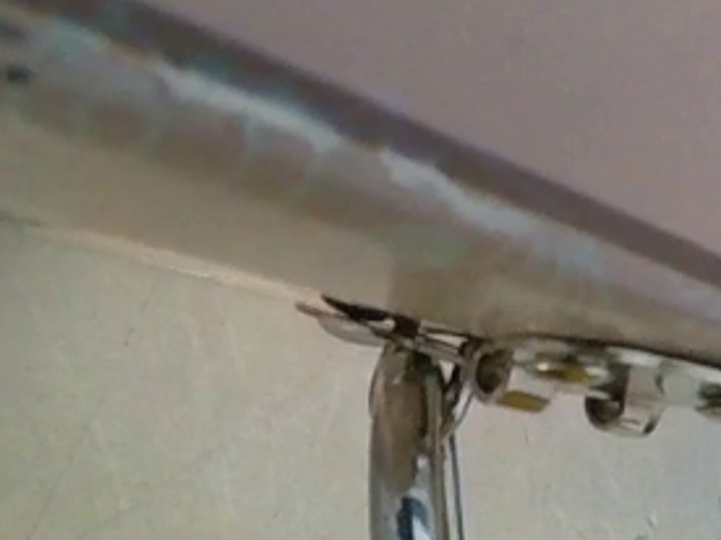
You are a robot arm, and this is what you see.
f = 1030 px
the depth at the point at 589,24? Approximately 44 mm.
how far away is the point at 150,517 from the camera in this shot Approximately 124 mm.
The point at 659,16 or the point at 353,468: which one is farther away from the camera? The point at 353,468.
